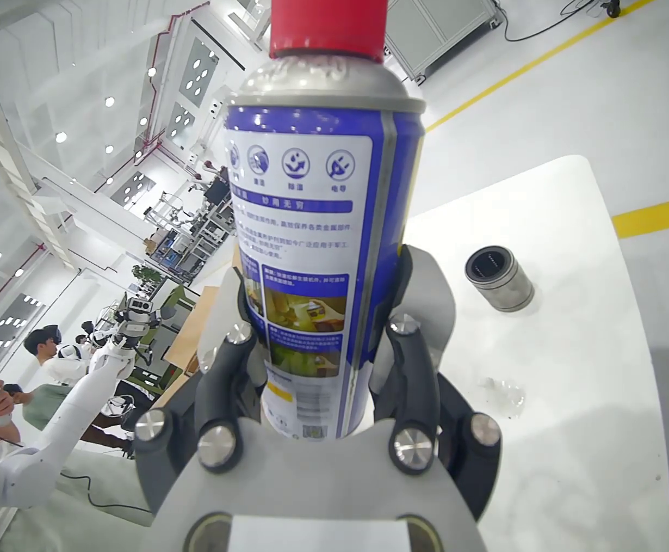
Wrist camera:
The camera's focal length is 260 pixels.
the can at (318,209) distance to camera: 0.07 meters
camera-to-surface at (155,129) distance: 6.15 meters
real distance the can at (318,209) to the surface at (483,12): 3.74 meters
the surface at (245,390) z distance from camera: 0.08 meters
